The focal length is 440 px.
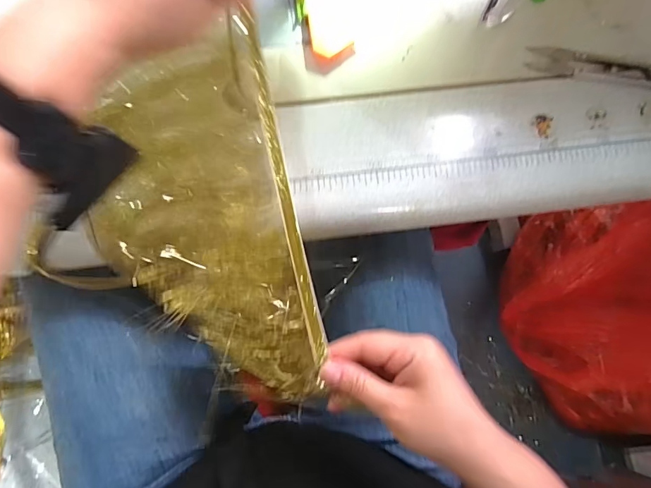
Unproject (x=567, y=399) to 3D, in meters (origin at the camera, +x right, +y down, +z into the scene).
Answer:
(0.546, 0.353, 1.050)

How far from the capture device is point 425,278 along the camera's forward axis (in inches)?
19.40

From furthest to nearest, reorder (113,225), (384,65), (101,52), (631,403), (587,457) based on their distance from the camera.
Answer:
(587,457)
(631,403)
(384,65)
(113,225)
(101,52)

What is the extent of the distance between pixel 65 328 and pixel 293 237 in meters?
0.283

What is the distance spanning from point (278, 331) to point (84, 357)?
0.760ft

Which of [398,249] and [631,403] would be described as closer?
[398,249]

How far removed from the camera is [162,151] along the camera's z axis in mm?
354

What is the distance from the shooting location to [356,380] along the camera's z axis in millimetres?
304

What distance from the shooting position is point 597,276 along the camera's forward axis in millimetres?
843

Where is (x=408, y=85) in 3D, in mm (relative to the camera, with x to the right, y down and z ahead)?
(72, -139, 397)

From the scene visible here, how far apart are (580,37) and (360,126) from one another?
0.224 meters

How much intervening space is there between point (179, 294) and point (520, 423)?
3.253 feet

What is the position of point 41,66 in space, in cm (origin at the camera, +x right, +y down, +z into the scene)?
(-14.5, -9.0, 21.7)

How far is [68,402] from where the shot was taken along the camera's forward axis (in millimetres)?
426

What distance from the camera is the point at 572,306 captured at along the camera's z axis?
83.6 cm

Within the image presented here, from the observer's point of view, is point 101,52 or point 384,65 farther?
point 384,65

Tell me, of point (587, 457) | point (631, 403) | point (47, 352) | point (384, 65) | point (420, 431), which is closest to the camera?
point (420, 431)

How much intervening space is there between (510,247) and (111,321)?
35.43 inches

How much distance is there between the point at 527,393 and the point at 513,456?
921mm

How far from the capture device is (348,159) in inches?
15.09

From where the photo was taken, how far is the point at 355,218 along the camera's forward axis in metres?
0.385

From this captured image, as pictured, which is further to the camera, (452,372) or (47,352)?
(47,352)

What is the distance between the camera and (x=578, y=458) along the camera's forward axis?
108.0cm
